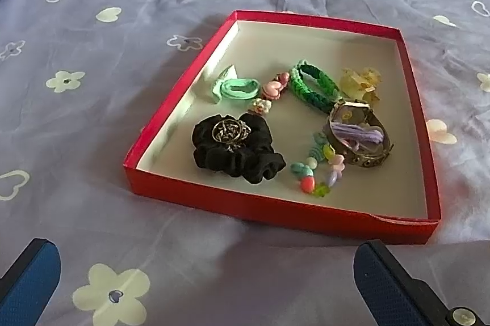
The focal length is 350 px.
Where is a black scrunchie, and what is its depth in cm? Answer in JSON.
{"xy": [250, 160], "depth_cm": 23.1}
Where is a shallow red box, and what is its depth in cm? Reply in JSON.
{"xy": [178, 182], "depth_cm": 22.2}
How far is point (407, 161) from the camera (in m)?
0.24
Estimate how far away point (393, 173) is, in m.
0.24
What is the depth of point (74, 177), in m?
0.25
